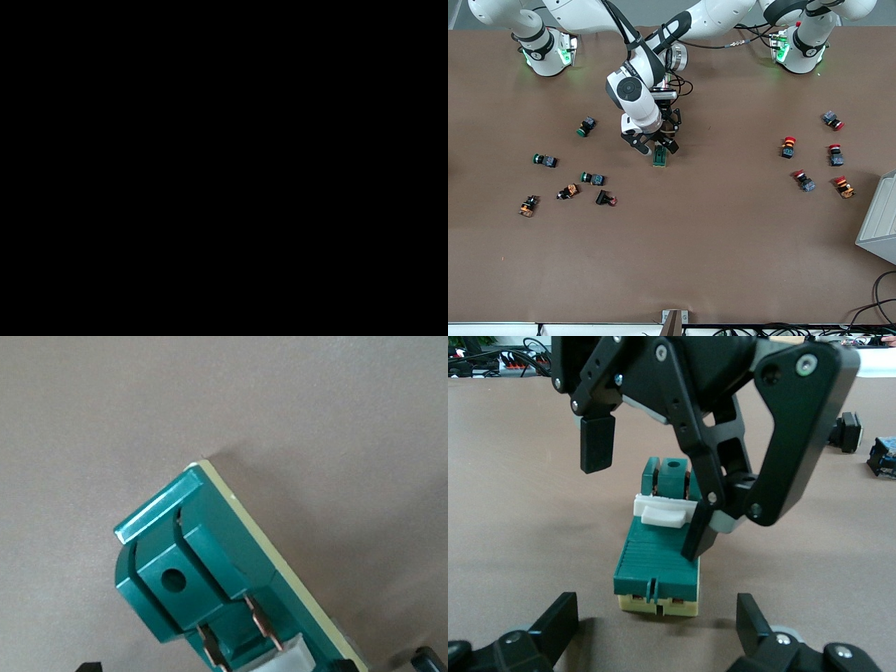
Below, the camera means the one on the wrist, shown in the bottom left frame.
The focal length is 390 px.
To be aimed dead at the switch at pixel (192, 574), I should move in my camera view up.
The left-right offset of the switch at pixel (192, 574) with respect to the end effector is 7 mm to the left.
